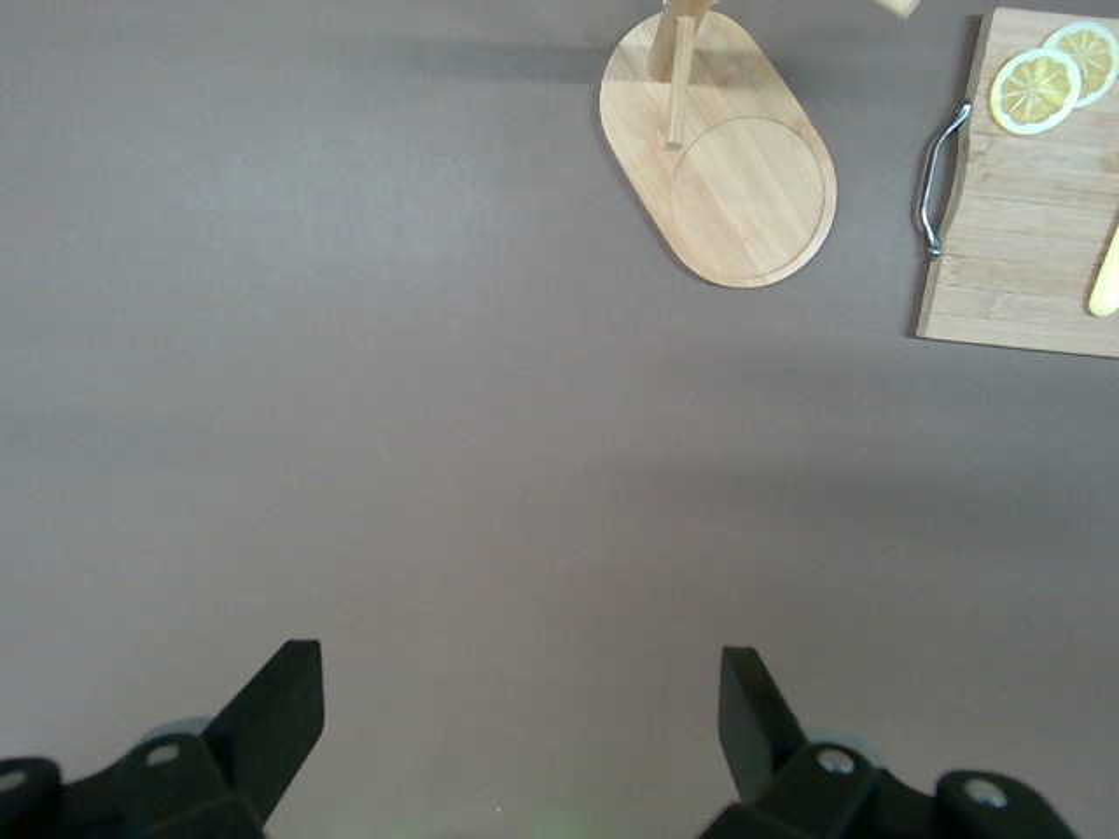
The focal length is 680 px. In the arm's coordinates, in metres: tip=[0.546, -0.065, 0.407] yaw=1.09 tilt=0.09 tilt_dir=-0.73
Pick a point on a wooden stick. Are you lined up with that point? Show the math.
Wooden stick: pixel (674, 121)
Going straight down, the gripper lands at: (563, 413)
Offset right in the image: about 0.067 m
Offset up in the image: about 0.189 m
Image right, in the arm's axes = (cos(yaw), sin(yaw)) = (cos(1.09), sin(1.09)) = (0.462, 0.887)
Image up, in the arm's axes = (-sin(yaw), cos(yaw)) = (-0.887, 0.462)
Move = offset right * image right + offset up * image up = 0.067 * (0.462, 0.887) + 0.189 * (-0.887, 0.462) = (-0.137, 0.147) m
New position = tip + move = (0.546, -0.065) + (-0.137, 0.147) = (0.409, 0.082) m
Length of the move = sqrt((-0.137)^2 + 0.147^2) = 0.201 m
Lined up (within 0.02 m)? 0.201 >= 0.02, so no
